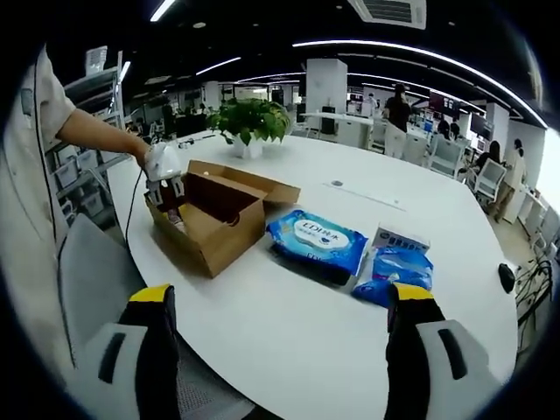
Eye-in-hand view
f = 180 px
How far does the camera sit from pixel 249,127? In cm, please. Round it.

72 centimeters from the camera.

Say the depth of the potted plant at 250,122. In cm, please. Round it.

Close to 72 centimeters.

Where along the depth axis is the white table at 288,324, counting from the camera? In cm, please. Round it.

It's 23 centimeters away.

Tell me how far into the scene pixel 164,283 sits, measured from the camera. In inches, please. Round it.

About 11 inches.

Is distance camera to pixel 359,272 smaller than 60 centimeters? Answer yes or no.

Yes.

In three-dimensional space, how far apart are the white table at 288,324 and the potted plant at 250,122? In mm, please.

~730 millimeters

